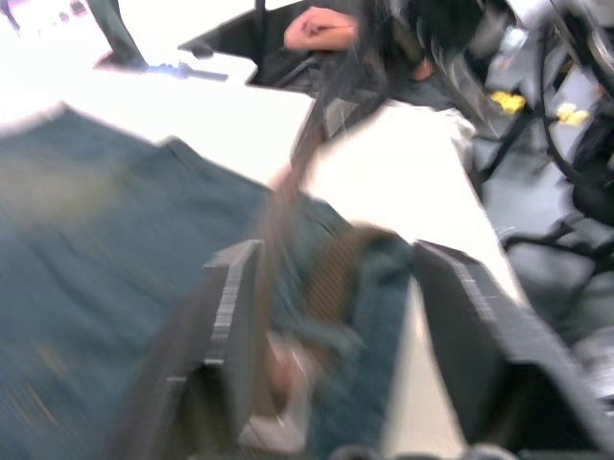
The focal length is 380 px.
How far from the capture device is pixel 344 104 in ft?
0.56

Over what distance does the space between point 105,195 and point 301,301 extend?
20.1cm

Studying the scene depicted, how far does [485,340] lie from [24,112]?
20.70 inches

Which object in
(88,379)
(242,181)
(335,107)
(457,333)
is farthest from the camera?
(242,181)

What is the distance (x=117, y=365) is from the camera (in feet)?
0.72

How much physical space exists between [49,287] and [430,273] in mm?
259

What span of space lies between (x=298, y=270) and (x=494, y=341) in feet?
0.75

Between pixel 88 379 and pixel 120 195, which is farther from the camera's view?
pixel 120 195

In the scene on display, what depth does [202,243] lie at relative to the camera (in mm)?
305

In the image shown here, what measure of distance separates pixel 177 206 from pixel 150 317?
0.387ft

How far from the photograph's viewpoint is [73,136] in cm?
39.7

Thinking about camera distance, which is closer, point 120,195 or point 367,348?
point 367,348

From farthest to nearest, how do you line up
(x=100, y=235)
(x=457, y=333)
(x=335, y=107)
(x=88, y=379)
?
(x=100, y=235) > (x=88, y=379) > (x=335, y=107) > (x=457, y=333)

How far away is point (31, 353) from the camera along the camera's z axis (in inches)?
8.56

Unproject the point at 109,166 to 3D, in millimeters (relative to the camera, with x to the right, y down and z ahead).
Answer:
(-188, -62, 363)

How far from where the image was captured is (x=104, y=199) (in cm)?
32.7

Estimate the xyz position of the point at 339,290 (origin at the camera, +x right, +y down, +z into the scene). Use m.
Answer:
(0.024, 0.043, 0.269)

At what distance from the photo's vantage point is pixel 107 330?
0.24 m

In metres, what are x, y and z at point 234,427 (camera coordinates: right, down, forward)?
(-0.013, 0.036, 0.070)

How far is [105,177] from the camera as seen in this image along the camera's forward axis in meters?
0.35

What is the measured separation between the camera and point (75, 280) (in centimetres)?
26.0

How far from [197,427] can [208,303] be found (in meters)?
0.02

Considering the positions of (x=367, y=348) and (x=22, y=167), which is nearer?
(x=367, y=348)
